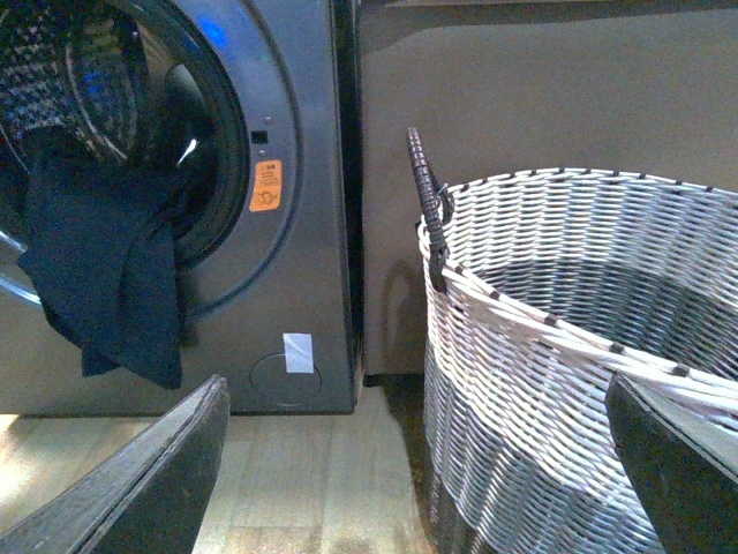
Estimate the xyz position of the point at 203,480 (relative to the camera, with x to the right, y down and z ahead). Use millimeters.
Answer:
(-32, 38, 87)

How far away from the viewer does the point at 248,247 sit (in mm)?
494

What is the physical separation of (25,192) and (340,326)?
41.4cm

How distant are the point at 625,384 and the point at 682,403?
0.504 feet

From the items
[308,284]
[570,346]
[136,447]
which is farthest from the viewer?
[308,284]

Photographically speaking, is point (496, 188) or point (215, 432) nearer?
point (215, 432)

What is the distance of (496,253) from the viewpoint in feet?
1.701

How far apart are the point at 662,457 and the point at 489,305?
20.2cm

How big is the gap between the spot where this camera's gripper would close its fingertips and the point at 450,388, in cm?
28.5

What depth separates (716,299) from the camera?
504 mm

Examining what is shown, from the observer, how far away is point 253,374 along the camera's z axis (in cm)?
57.6

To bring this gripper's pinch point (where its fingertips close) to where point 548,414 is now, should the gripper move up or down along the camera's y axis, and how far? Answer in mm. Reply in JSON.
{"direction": "down", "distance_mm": 62}

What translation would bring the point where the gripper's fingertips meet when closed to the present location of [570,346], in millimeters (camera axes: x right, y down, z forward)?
(100, 12, 146)

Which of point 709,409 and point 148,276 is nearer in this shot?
point 709,409

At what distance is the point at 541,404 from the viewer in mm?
292

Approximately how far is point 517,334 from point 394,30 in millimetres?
250

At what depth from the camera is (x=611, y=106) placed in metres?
0.393

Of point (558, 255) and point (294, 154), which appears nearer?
point (294, 154)

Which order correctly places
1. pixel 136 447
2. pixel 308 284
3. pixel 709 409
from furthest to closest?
pixel 308 284, pixel 709 409, pixel 136 447

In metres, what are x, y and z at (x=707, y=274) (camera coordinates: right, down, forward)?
(0.371, -0.009, 0.499)

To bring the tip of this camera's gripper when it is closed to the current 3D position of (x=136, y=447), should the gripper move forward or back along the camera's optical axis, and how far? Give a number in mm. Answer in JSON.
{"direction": "back", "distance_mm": 26}

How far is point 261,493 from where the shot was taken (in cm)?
62.2

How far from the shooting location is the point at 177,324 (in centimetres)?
53.2

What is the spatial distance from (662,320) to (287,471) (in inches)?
20.54

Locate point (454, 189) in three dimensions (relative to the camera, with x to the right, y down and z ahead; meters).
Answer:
(0.084, -0.091, 0.451)

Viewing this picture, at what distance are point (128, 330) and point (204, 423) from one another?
525 millimetres

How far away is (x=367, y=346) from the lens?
0.590 m
